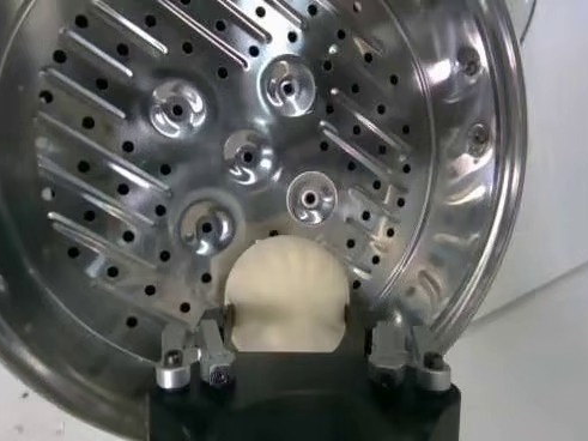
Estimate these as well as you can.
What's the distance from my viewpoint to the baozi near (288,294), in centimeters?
23.0 cm
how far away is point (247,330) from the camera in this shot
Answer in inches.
9.0 in
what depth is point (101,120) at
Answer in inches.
8.5 in
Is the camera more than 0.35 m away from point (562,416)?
yes
